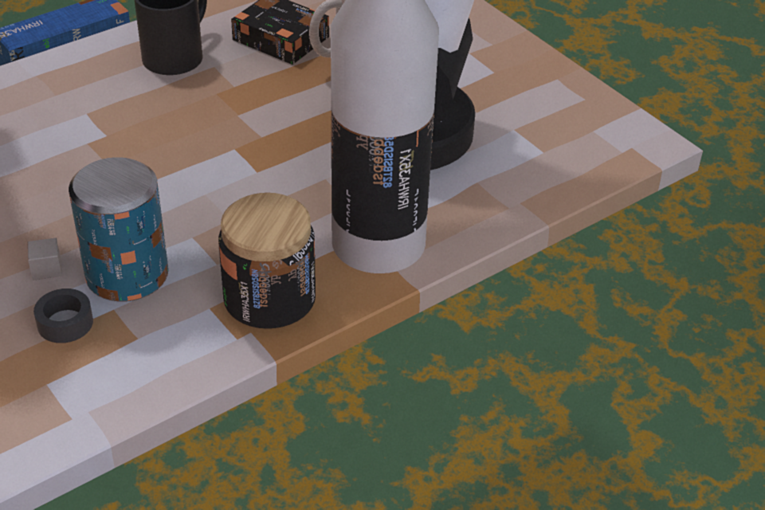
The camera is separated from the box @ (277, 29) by 1.38 metres.
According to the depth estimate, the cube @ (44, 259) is 1.10 metres from the camera.
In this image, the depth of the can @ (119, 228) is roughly 1.04 metres.
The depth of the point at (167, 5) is 1.37 metres.
